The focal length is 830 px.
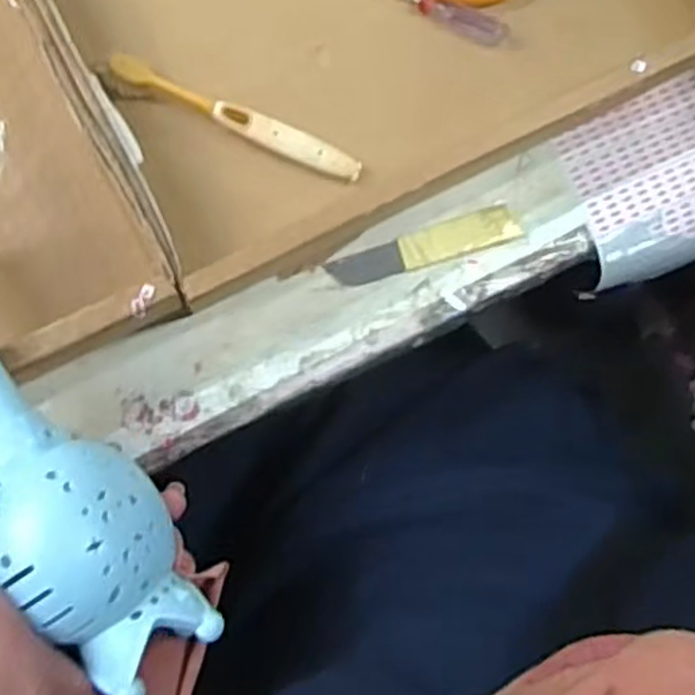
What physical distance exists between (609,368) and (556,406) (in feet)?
2.330

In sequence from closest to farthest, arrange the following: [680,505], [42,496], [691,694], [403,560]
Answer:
[691,694] → [42,496] → [403,560] → [680,505]

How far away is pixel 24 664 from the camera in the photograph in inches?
12.19

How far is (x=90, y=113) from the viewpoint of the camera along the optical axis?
378mm

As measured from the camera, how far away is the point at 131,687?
1.050ft

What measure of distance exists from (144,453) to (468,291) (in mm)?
190

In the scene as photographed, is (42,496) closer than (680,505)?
Yes

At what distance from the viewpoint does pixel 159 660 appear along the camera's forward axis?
37.4cm

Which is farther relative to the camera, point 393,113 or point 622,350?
point 622,350

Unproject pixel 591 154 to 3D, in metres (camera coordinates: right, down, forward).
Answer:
(0.138, -0.109, 0.467)

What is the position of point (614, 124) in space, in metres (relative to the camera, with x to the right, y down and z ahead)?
(0.152, -0.127, 0.472)

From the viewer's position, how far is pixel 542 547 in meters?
0.349

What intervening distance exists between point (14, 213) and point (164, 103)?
9.4 cm

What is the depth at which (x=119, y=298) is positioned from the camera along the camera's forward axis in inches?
14.56

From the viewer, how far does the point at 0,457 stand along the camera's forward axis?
0.328 meters

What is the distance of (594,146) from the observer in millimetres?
468

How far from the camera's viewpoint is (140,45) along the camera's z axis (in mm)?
425

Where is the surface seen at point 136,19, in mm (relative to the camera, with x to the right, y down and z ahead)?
(-108, -168, 426)

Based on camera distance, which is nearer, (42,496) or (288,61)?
(42,496)

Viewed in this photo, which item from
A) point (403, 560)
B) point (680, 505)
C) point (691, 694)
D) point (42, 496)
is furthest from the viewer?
point (680, 505)

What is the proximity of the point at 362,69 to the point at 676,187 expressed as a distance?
19.0 cm

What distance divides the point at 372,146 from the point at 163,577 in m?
0.240

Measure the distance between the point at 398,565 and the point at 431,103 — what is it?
241mm
